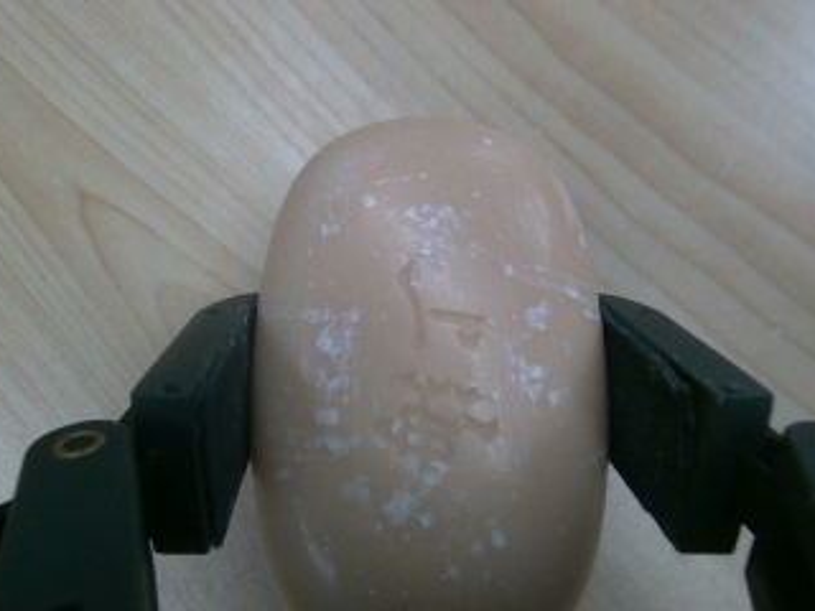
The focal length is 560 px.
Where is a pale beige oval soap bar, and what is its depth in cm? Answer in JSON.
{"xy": [429, 436], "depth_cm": 6.8}
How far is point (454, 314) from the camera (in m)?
0.07
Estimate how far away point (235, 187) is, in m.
0.13
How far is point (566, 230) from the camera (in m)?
0.08
